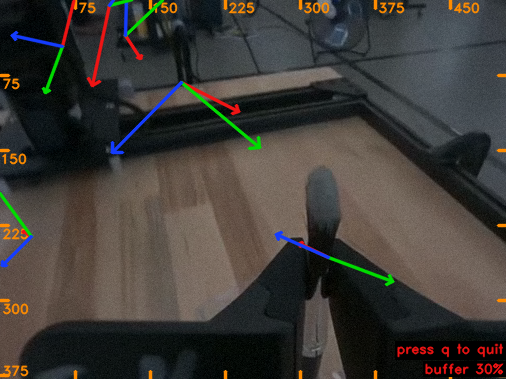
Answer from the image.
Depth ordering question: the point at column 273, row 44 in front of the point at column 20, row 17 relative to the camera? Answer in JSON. {"estimate": false}
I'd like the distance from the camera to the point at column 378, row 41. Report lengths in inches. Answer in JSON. {"estimate_in": 128.4}
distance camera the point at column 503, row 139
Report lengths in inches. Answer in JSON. {"estimate_in": 74.8}
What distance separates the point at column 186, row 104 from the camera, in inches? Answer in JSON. {"estimate_in": 17.7}
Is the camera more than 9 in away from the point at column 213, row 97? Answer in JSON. {"estimate": true}
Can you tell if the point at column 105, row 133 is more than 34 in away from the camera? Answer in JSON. {"estimate": false}
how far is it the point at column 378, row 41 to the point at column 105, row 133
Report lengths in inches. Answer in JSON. {"estimate_in": 137.6}
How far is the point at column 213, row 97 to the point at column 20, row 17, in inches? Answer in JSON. {"estimate_in": 9.7}
